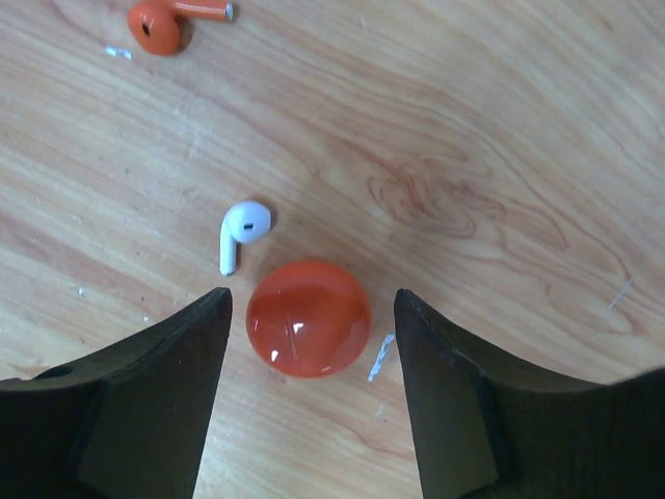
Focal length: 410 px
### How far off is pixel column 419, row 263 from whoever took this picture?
16.3cm

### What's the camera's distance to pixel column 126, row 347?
9.1cm

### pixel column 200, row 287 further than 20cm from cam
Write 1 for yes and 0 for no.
0

